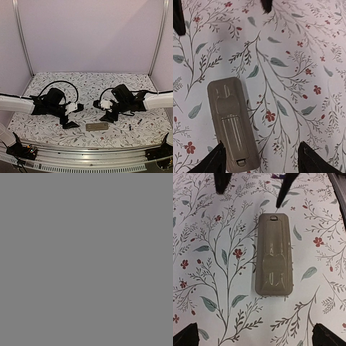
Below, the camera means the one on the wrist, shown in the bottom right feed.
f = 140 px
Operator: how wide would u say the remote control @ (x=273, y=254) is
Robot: about 4.7 cm
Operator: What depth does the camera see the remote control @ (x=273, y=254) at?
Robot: about 17.7 cm
